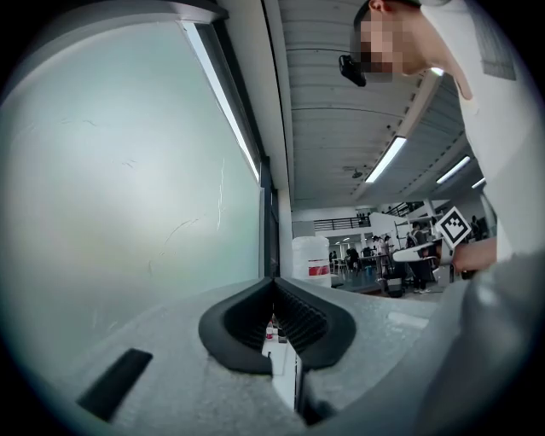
* **which farther the spot at pixel (366,120) or the spot at pixel (307,242):** spot at pixel (366,120)
* **depth order the spot at pixel (315,136) vs the spot at pixel (236,265) - farther:** spot at pixel (315,136)
* **the spot at pixel (176,239) z distance from camera (m):** 0.4
* **range the spot at pixel (315,136) to the spot at pixel (236,265) (m):** 2.2
* **camera-to-spot at pixel (335,119) distance (m):** 1.6
* **the spot at pixel (287,273) range from camera (m):** 2.4
